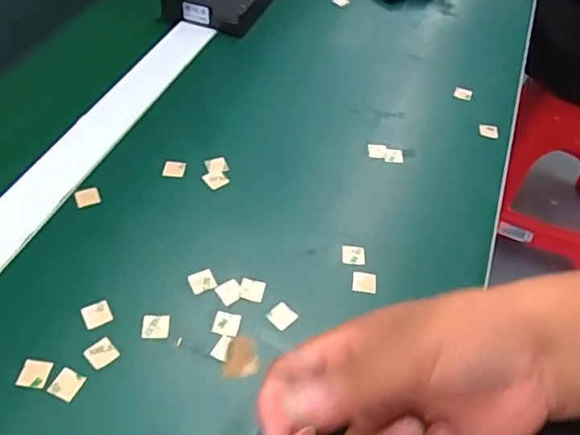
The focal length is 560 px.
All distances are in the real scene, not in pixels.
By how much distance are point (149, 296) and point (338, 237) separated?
0.136 metres

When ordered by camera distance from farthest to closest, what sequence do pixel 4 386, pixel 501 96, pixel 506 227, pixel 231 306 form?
pixel 506 227, pixel 501 96, pixel 231 306, pixel 4 386

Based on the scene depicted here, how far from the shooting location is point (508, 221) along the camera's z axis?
1250mm

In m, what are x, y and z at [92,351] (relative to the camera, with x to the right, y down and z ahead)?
(-0.116, 0.079, 0.330)

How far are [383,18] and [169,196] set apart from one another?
1.094ft

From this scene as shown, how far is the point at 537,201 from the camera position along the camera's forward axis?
4.947 feet

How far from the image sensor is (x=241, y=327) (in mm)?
348

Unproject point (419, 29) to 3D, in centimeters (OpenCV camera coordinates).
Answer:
(13.7, -20.0, 59.3)

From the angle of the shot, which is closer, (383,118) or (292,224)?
(292,224)

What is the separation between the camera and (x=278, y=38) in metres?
0.556

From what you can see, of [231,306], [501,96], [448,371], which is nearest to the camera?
[448,371]

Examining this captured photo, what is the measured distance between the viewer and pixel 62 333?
0.336m

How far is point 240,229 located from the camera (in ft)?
1.316

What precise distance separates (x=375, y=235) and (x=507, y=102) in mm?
221

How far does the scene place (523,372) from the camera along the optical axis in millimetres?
255

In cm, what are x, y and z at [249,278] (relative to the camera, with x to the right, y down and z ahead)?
(-2.7, 4.1, 37.2)

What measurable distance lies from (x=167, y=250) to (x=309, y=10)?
0.351 m

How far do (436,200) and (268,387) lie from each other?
238mm

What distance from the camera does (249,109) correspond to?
483mm

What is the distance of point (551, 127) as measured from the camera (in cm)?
109.2

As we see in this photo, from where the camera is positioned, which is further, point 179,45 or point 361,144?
point 179,45

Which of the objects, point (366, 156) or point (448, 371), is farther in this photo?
point (366, 156)

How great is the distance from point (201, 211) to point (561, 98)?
87.1 centimetres
